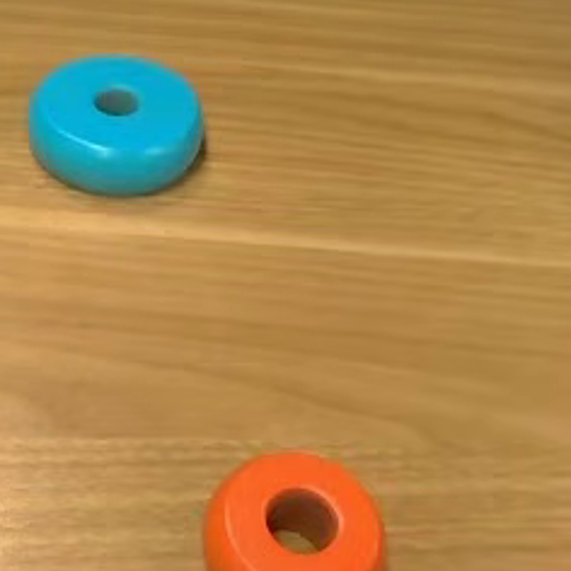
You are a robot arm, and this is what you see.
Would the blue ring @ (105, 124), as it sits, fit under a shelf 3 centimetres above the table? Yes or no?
yes
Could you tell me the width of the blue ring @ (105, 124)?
roughly 5.8 centimetres
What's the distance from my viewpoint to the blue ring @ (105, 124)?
roughly 31.9 centimetres
